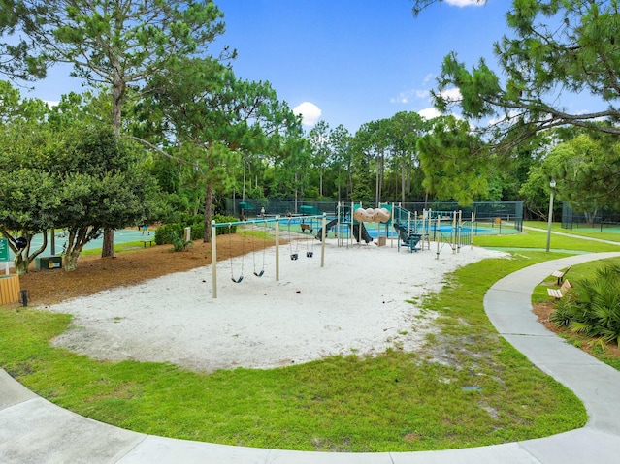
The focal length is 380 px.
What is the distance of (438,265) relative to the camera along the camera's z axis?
47.9 ft

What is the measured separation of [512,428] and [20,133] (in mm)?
13314

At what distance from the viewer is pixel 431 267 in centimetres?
1410

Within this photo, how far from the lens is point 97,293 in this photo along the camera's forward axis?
979 centimetres

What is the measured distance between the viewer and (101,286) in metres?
10.5

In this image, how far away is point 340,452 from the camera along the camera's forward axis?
11.1 ft

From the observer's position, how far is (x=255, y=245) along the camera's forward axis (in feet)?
65.6

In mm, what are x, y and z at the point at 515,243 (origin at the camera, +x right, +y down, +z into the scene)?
(12410, 703, 22968)

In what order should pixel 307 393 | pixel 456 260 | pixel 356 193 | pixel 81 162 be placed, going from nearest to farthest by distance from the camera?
pixel 307 393 → pixel 81 162 → pixel 456 260 → pixel 356 193

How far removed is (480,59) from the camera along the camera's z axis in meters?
7.77

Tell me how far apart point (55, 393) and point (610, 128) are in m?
10.3

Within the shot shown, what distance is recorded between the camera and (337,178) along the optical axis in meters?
61.7

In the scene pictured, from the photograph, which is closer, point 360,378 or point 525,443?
point 525,443

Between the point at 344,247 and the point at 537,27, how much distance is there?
1366 centimetres

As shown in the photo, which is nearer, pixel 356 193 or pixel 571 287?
pixel 571 287

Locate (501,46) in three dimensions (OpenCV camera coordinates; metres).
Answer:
(3.87, -3.77, 7.71)

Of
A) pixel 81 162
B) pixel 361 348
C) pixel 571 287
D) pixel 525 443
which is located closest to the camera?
pixel 525 443

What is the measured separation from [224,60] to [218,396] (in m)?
14.8

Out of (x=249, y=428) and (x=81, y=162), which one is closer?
(x=249, y=428)

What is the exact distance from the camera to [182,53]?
13.1 metres

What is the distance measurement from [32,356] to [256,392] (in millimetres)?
3638

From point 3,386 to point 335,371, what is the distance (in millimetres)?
4152

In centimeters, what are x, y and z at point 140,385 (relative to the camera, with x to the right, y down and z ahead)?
(-211, 191, 474)
